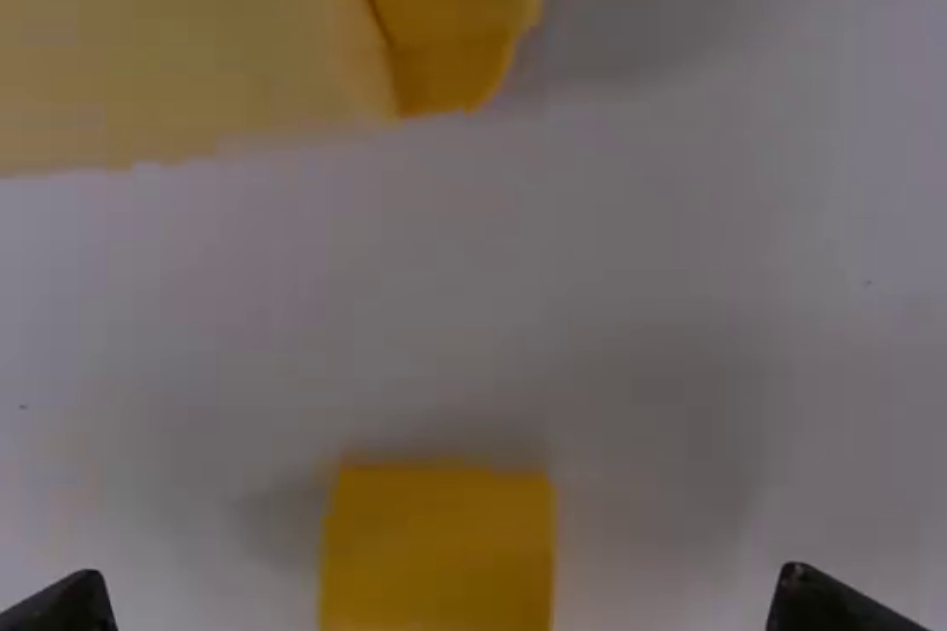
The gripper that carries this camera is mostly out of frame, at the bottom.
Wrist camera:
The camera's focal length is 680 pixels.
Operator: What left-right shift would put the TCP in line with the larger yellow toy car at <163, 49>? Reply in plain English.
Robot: It comes to 1.8 centimeters left.
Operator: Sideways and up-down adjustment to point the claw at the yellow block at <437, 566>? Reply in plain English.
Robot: About 0.1 centimeters left and 1.3 centimeters up.
